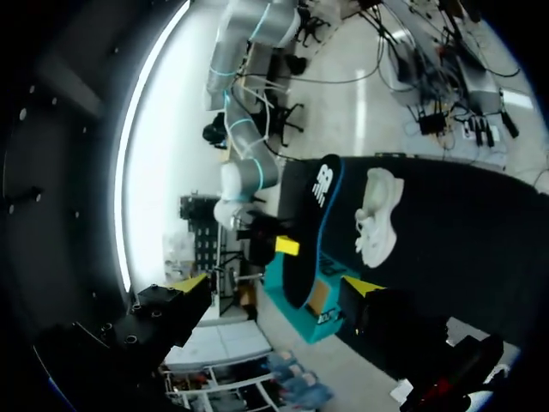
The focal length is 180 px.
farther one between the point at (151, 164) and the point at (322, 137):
the point at (151, 164)
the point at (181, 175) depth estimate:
2.77 m
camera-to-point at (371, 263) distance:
0.47 m
